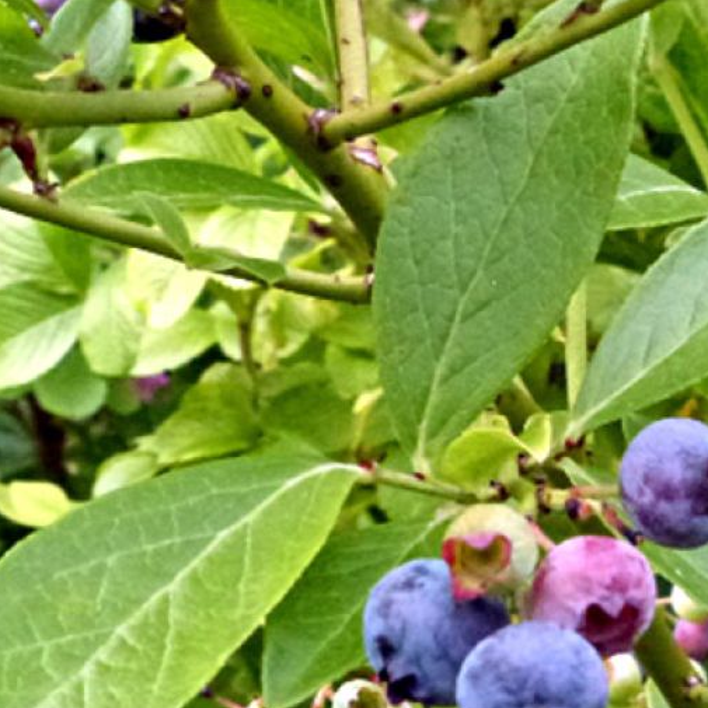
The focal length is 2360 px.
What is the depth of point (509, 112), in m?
0.249
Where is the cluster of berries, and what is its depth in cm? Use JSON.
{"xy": [554, 606], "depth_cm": 23.1}
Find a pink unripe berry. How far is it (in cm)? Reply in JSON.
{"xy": [596, 592], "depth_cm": 23.0}
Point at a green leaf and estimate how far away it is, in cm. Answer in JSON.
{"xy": [499, 233], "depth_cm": 24.9}
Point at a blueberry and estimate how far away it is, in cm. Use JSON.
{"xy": [533, 691], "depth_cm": 22.5}
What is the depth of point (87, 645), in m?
0.224
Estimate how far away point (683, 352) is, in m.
0.242
